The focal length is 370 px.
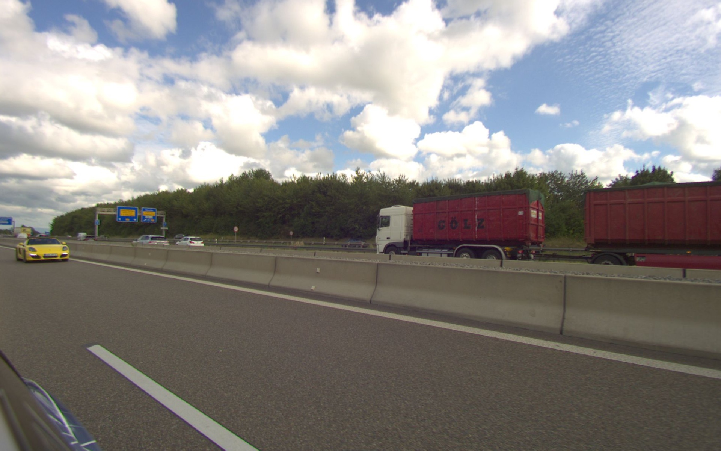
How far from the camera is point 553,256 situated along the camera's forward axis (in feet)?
58.3

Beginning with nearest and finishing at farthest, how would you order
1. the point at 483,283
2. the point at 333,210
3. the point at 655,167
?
the point at 483,283 < the point at 655,167 < the point at 333,210

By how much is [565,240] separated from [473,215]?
448cm

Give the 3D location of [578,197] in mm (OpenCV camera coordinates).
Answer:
(10425, -1202, 17450)

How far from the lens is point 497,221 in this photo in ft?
61.9

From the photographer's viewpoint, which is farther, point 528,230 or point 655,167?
point 655,167

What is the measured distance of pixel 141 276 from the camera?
13116 mm

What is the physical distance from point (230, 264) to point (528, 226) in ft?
44.9

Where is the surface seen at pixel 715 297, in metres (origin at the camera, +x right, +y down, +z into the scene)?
(4.22, 0.83, 4.38)

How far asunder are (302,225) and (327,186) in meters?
9.05

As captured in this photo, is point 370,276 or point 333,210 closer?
point 370,276

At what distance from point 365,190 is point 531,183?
2629cm

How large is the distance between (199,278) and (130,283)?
196 centimetres

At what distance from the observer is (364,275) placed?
26.0 ft

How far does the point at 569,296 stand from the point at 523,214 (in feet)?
44.8

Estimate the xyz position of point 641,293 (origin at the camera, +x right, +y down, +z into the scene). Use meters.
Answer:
(3.72, 0.88, 4.86)

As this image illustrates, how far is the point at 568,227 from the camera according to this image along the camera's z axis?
16731 millimetres

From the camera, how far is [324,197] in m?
73.5

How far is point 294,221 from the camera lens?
79068 millimetres

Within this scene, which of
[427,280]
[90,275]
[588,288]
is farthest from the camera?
[90,275]

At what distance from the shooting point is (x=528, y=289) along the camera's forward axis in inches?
225

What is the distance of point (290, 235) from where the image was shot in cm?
7142

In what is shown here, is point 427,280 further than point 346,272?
No
